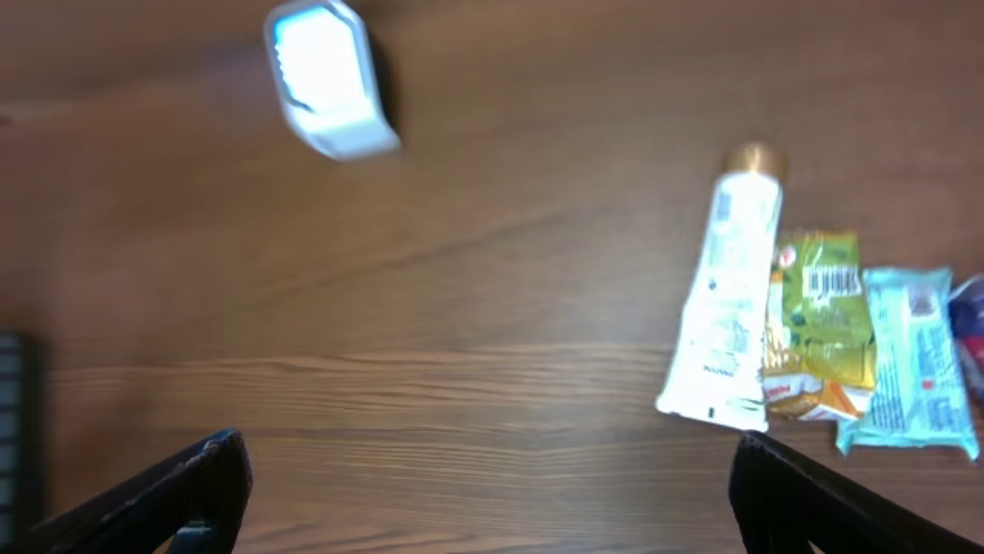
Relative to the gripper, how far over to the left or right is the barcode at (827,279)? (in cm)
The left/right gap between the gripper fingers and the barcode at (827,279) measures 23 centimetres to the right.
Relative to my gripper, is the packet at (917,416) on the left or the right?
The side of the gripper that the packet at (917,416) is on is the right.
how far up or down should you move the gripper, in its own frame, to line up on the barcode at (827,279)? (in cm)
The gripper's vertical error to the barcode at (827,279), expressed in its own frame, is 7 centimetres down.
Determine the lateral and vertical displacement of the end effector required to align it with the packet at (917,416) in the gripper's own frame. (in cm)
In the gripper's frame, pointing the fingers straight at the packet at (917,416) calls for a shift of 28 centimetres to the right and 15 centimetres down.
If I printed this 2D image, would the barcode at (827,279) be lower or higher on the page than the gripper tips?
In the 2D image, the barcode at (827,279) appears higher than the gripper tips.
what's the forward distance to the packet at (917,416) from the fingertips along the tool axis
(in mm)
Depth-wise, along the approach, the packet at (917,416) lies in front of the fingers by 191 millimetres.
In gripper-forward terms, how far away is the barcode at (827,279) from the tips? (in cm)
Projected onto the approach axis, the distance from the fingertips to the barcode at (827,279) comes to 24 centimetres.
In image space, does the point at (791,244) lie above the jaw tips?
Yes.
